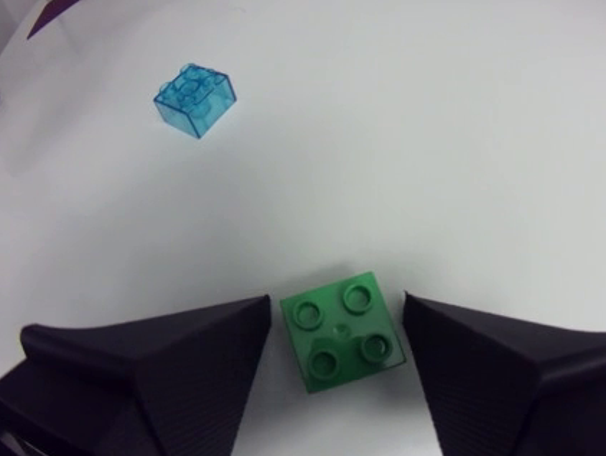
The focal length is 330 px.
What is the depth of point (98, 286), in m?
0.12
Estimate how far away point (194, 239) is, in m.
0.13
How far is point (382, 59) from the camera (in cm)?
17.8
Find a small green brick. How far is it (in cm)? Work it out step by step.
Pixel: (336, 315)
Edges: (293, 347), (390, 316)
Size in pixels = sqrt((390 - 293)**2 + (347 - 316)**2) = 102 px
True size ~ 3.7 cm
Distance = focal length * true size / size in pixels = 330 * 3.7 / 102 = 12.0 cm
